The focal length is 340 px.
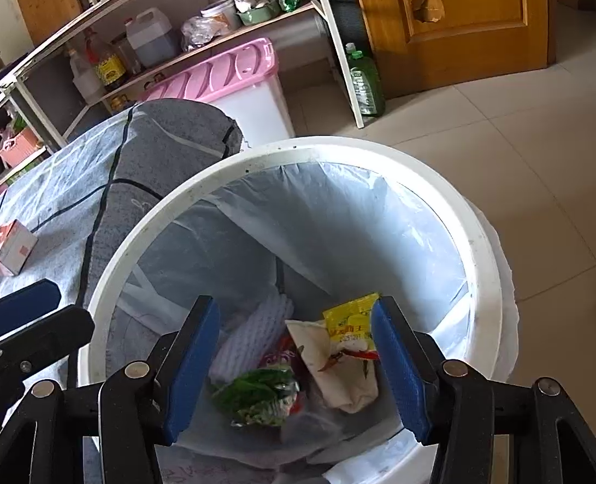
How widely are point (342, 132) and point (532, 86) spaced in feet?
2.59

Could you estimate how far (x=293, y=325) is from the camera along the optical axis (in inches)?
10.72

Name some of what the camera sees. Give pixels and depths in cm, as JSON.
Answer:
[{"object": "yellow packet", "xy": [349, 325], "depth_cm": 24.0}, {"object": "lined white bin", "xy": [481, 257], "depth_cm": 13.5}, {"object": "crumpled green wrapper", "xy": [259, 396], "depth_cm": 22.6}]

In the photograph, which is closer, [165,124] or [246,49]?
[165,124]

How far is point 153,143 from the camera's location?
1.227 feet

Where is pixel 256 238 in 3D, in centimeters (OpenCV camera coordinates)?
(-3.4, -0.3, 27.5)

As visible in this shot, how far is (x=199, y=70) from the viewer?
1.04 metres

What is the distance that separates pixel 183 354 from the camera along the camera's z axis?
8.6 centimetres

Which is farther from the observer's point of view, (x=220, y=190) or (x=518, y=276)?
(x=518, y=276)

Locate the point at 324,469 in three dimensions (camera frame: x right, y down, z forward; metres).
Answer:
(0.020, 0.170, 0.208)

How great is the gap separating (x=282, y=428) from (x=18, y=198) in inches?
20.68

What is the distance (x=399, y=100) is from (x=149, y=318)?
1152mm

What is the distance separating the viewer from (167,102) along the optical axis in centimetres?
44.6

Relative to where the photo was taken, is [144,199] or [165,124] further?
[165,124]

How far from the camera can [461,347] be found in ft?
0.41

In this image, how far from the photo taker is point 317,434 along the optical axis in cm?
22.5

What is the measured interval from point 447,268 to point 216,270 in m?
0.19

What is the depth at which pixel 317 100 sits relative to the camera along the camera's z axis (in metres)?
1.25
